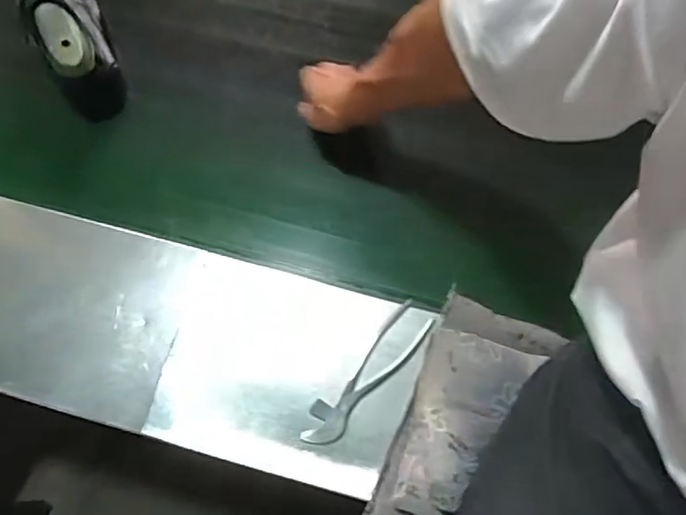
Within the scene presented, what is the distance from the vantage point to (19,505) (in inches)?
47.60

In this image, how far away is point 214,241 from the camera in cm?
73.2

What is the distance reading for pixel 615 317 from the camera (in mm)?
399

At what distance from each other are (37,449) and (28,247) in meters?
0.750

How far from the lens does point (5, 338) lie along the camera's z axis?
2.152ft

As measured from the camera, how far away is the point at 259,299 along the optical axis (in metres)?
0.663

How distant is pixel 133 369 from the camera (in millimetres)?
636

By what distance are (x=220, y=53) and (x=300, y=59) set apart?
11.6 cm

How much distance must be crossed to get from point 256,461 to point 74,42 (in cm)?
57.4

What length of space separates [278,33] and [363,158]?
0.227 m

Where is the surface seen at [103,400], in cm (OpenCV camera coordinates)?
(-26.5, 15.8, 61.7)

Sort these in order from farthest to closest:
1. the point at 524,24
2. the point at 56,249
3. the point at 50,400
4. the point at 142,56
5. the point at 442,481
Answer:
1. the point at 142,56
2. the point at 56,249
3. the point at 50,400
4. the point at 442,481
5. the point at 524,24

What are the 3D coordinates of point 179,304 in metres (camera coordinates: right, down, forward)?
(-0.196, 0.056, 0.666)

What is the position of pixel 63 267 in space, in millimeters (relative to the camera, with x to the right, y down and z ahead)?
(-344, 13, 689)

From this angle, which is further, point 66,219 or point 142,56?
point 142,56

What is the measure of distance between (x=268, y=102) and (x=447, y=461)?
1.708 feet

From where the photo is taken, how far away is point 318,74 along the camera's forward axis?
26.27 inches

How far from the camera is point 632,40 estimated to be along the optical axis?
227 mm

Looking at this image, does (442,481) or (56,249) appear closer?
(442,481)

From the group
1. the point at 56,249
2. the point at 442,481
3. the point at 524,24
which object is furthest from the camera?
the point at 56,249

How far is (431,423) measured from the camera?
547mm

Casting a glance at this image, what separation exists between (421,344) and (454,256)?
0.370 feet
